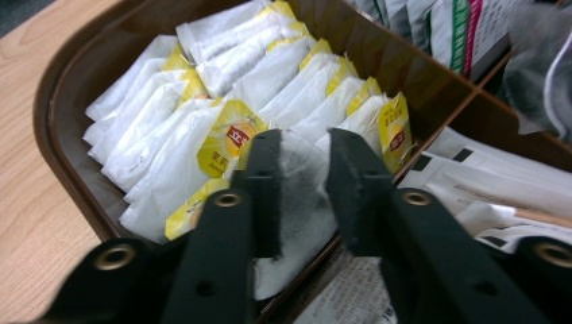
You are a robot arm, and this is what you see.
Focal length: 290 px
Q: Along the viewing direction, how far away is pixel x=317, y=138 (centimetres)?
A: 11.7 centimetres.
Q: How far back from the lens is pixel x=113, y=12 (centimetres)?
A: 12.2 centimetres.
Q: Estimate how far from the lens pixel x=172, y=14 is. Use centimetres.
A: 13.8 centimetres.
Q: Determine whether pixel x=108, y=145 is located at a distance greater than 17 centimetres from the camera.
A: No.
